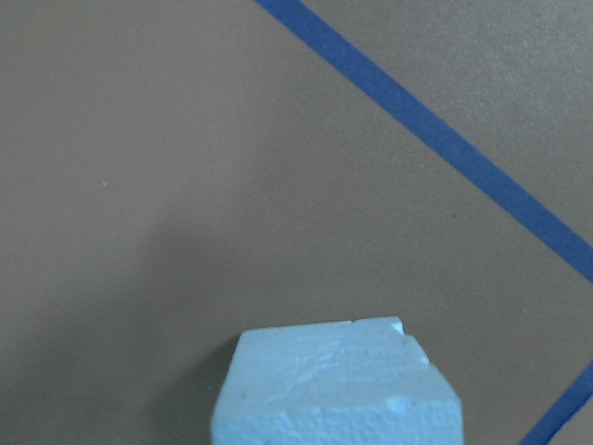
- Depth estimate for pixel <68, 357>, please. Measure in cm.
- 16.4 cm
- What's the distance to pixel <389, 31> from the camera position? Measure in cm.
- 15.2 cm
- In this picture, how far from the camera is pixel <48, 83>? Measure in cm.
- 15.4 cm
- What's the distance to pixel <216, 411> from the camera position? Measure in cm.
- 10.2 cm
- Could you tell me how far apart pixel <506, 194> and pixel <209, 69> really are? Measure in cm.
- 11.7 cm
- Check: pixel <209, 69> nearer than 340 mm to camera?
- yes
